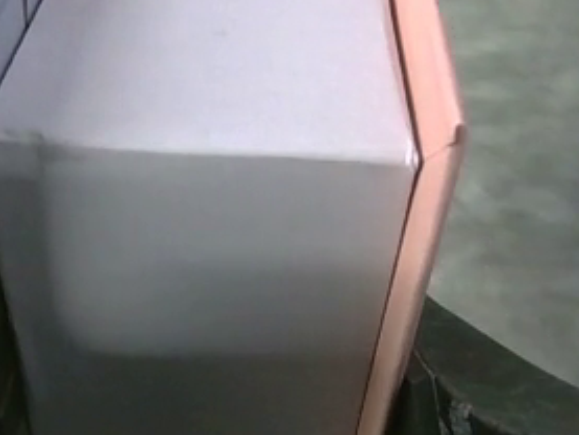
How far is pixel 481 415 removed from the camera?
70 mm

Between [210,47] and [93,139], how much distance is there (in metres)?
0.017

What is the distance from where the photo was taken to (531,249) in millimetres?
415

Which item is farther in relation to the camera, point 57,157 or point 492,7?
point 492,7

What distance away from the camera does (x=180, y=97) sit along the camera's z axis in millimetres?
73

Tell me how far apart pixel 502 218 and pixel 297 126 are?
1.212 ft

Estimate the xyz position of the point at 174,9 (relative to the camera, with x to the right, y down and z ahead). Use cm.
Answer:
(-1.2, -2.2, 8.4)

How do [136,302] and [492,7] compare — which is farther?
[492,7]

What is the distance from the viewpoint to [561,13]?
0.444 m

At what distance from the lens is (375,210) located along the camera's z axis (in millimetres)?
73

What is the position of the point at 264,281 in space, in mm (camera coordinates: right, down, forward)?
(-2, 6, 79)

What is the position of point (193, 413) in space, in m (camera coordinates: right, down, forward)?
(-0.011, 0.021, 0.092)

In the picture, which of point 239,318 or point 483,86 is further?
point 483,86

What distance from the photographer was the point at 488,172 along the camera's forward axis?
1.420ft

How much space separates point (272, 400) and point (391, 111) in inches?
1.42

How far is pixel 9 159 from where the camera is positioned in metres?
0.069

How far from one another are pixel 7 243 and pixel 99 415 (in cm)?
2.7

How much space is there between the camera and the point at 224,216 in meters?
0.073

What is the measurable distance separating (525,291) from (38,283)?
14.22 inches

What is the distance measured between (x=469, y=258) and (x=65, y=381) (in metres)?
0.354

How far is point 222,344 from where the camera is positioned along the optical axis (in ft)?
0.277
